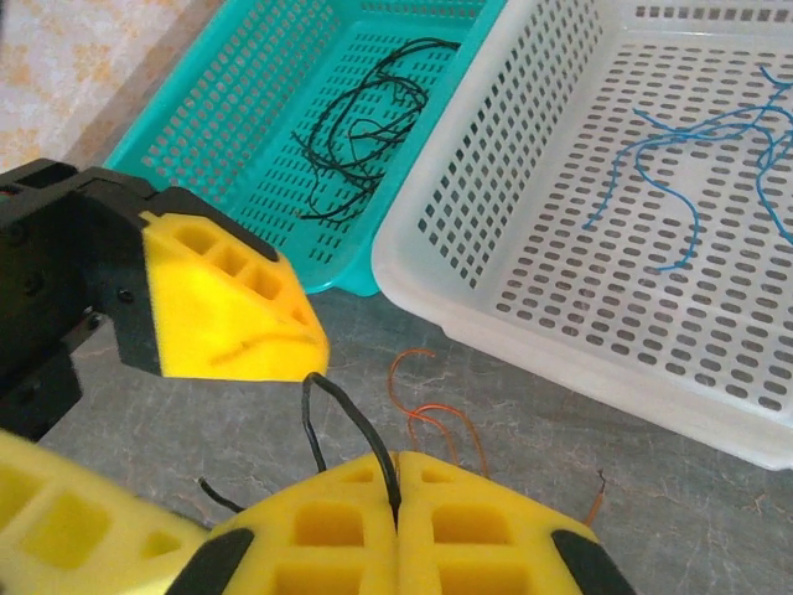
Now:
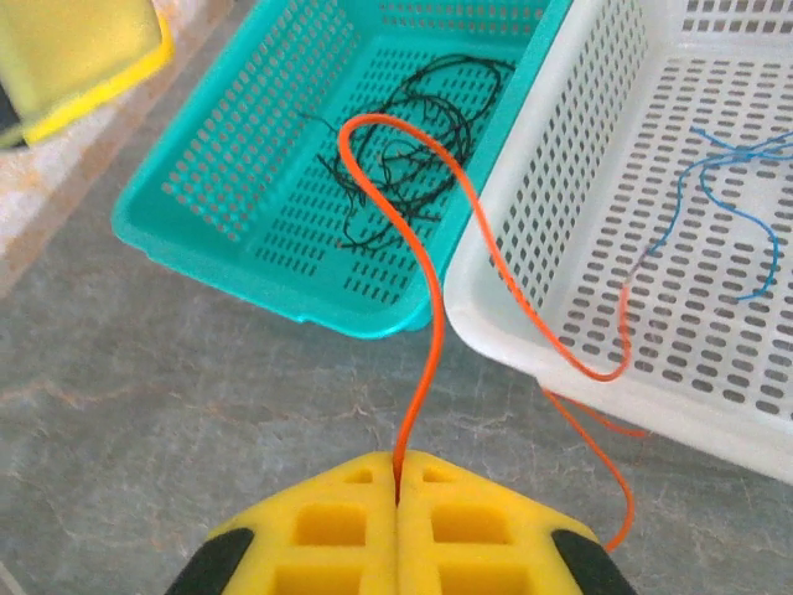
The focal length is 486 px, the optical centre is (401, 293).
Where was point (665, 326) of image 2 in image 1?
[593, 294]
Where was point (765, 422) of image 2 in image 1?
[672, 382]
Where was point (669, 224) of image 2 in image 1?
[606, 201]
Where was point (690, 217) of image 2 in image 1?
[626, 194]
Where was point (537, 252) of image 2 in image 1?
[474, 222]
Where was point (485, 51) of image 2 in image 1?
[455, 35]
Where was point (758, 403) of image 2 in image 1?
[668, 365]
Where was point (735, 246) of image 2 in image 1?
[664, 221]
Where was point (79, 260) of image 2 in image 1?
hidden
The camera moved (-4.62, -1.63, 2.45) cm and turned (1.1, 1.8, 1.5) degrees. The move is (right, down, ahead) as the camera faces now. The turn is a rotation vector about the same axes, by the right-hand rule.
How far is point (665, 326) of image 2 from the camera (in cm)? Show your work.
In image 1: (593, 294)
Lens distortion: small
Corrected for the turn = (593, 294) rotated by (-1.1, -1.8, -1.5) degrees = (576, 298)
Shift in x = 576 - 665 = -89 px
Pixels from centre = 576 - 401 = 175 px
Depth = (focal length × move right - pixels from centre × move ahead) / shift = (486 × (-4.62) - 175 × 2.45) / (-89) = (-2245.32 - 428.75) / (-89) = -2674.07 / (-89) = 30.0 cm
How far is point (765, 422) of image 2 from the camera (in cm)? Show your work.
In image 1: (672, 382)
Lens distortion: small
Corrected for the turn = (672, 382) rotated by (-1.1, -1.8, -1.5) degrees = (656, 383)
Shift in x = 656 - 765 = -109 px
Pixels from centre = 656 - 401 = 255 px
Depth = (focal length × move right - pixels from centre × move ahead) / shift = (486 × (-4.62) - 255 × 2.45) / (-109) = (-2245.32 - 624.75) / (-109) = -2870.07 / (-109) = 26.3 cm
